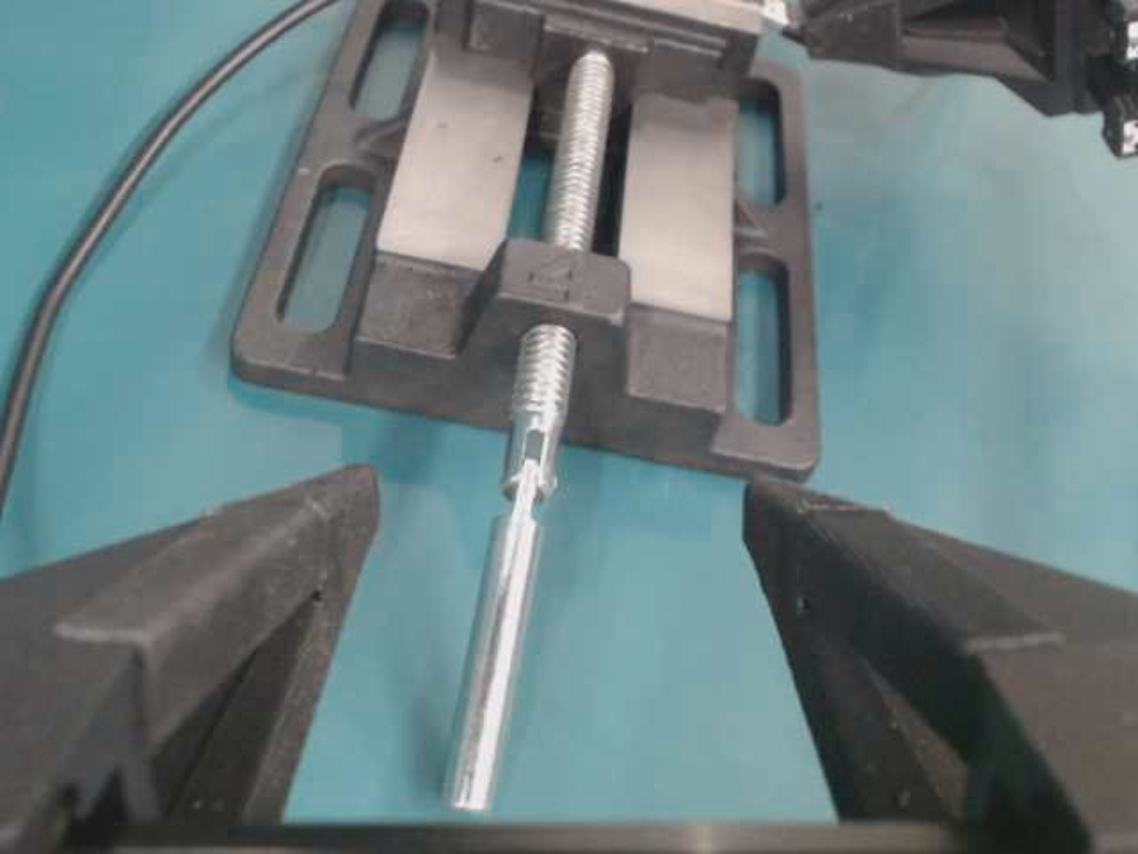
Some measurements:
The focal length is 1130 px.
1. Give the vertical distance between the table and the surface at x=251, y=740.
14.6cm.
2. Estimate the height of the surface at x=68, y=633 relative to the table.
17.7cm.
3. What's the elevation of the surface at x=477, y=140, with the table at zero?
2.9cm.
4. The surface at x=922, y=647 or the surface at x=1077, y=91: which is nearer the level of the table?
The surface at x=1077, y=91.
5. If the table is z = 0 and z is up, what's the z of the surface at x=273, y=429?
0.0cm.
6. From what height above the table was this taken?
25.0cm.
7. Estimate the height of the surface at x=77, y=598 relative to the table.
17.2cm.
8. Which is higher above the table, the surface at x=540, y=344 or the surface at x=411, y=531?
The surface at x=540, y=344.
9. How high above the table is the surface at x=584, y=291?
5.3cm.
